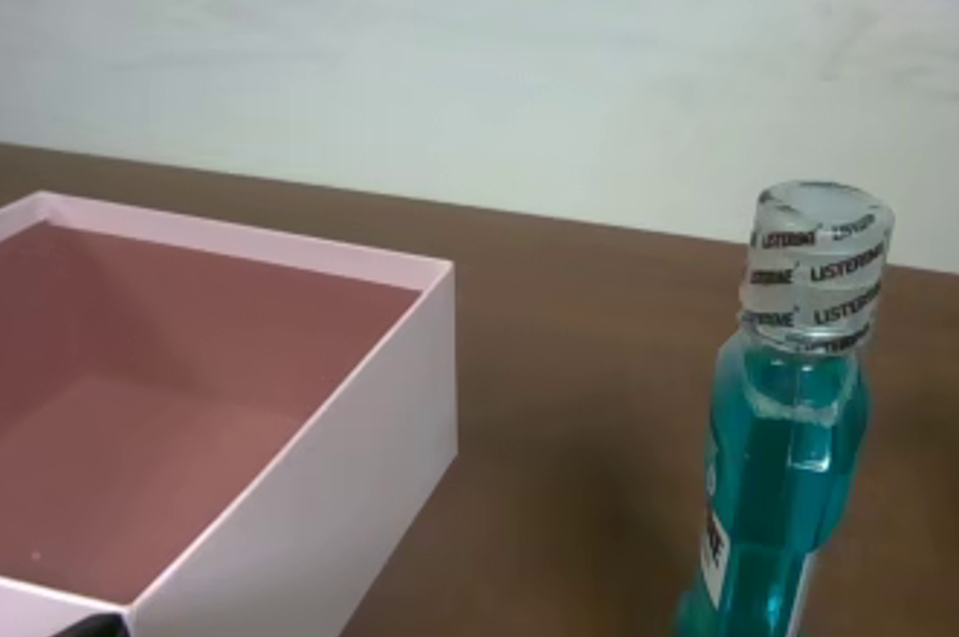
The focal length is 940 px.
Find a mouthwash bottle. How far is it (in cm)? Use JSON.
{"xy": [789, 409], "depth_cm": 21.2}
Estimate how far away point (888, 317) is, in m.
0.553
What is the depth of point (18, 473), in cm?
38.1
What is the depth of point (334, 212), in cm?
63.7
